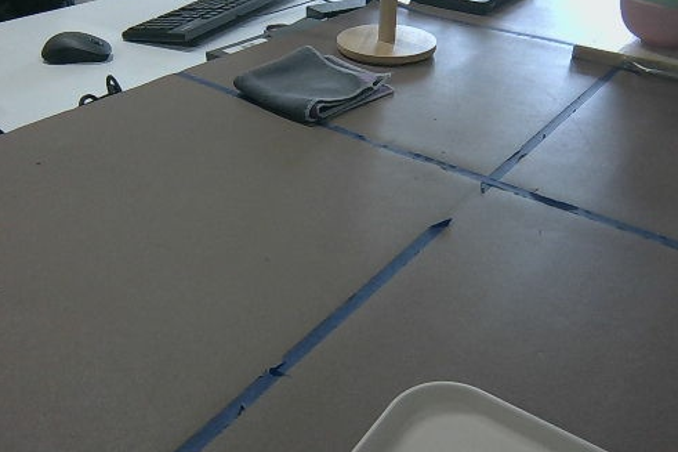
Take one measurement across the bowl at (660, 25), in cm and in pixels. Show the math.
Real size ≈ 5.0 cm
Edges: (671, 47), (675, 7)
Size in the image = √((675 - 671)² + (47 - 7)²) = 40 px
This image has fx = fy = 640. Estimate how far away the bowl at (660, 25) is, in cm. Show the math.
Depth = focal length · real size / size in the image = 640 · 5.0 / 40 = 80.0 cm
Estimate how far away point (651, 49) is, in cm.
79.0
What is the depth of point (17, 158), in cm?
55.0
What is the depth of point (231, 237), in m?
0.458
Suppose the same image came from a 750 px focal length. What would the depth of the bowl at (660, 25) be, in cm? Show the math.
Depth = focal length · real size / size in the image = 750 · 5.0 / 40 = 93.8 cm
